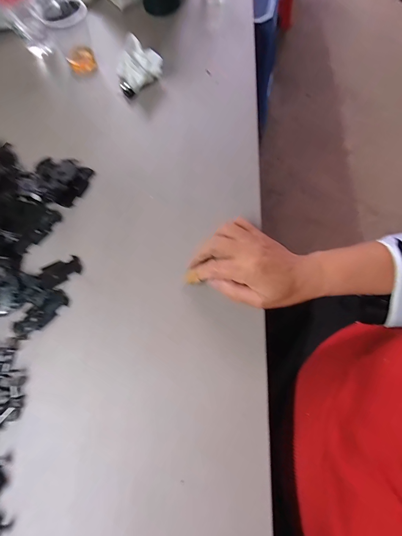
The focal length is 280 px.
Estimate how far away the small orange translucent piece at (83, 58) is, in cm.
48.4
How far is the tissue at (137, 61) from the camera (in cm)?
44.7
